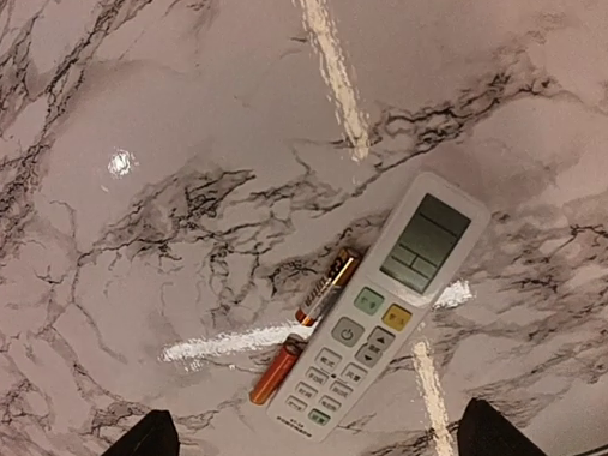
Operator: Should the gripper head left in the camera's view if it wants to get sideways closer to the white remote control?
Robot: no
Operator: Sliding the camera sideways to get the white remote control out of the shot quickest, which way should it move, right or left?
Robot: left
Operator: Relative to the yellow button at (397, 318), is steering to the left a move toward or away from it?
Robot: away from
